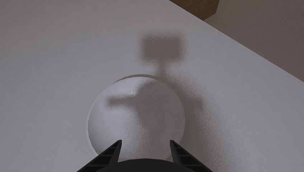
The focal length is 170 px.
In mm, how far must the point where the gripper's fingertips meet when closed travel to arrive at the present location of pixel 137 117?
147

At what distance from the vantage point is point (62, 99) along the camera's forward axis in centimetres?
31.1

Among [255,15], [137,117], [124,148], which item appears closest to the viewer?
[124,148]

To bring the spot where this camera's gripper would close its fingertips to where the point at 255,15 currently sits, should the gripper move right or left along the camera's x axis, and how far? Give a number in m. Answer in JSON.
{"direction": "right", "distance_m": 1.162}

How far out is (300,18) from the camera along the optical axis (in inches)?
69.96

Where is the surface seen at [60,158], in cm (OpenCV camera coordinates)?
(-14.0, 11.1, 25.4)

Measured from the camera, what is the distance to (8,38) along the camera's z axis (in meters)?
0.42

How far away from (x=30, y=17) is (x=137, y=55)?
35.4 centimetres

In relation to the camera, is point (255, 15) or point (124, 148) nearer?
point (124, 148)

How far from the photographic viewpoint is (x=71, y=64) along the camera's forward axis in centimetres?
35.9

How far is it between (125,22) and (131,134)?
29.6cm

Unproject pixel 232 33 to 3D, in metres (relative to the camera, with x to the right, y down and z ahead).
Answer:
(0.838, -0.544, 1.717)

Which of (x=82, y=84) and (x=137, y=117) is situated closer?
(x=137, y=117)

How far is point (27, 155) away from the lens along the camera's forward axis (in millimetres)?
259

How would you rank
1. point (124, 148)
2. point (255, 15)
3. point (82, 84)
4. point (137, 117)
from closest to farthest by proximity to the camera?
point (124, 148) → point (137, 117) → point (82, 84) → point (255, 15)

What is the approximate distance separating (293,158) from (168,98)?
19.4cm

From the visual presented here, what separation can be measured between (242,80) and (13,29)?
57.4 cm

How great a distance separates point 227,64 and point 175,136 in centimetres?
18.9

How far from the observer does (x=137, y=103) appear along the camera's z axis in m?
0.29

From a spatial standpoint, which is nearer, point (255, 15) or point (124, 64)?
point (124, 64)

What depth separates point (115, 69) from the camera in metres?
0.34

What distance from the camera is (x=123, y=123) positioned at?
0.898ft

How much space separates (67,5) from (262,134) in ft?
1.87

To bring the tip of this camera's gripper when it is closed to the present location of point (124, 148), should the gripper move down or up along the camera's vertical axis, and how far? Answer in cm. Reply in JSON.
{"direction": "down", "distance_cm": 5.0}

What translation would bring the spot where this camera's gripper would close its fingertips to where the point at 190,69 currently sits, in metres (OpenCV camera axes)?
(0.083, -0.079, 0.199)

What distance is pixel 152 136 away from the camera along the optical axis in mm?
259

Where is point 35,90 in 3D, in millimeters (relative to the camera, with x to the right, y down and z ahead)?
(-228, 10, 326)
